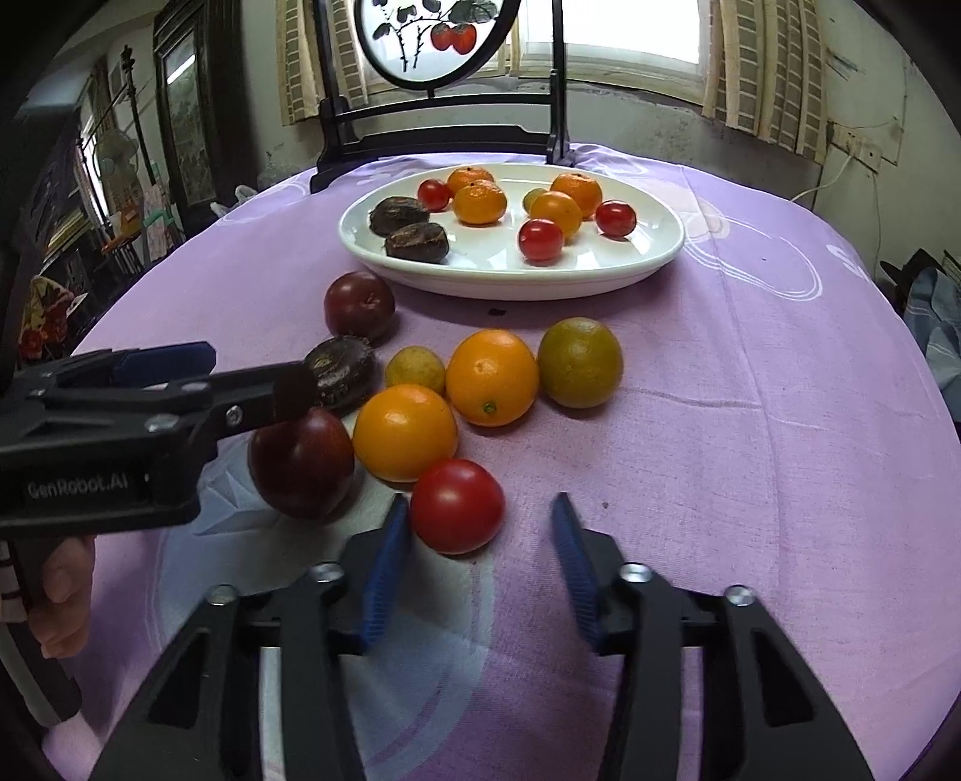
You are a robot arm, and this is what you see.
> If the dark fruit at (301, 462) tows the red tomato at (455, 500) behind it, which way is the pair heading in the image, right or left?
Left
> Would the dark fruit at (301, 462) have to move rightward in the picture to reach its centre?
Yes
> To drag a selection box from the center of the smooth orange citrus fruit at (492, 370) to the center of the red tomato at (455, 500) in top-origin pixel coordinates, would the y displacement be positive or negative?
Positive
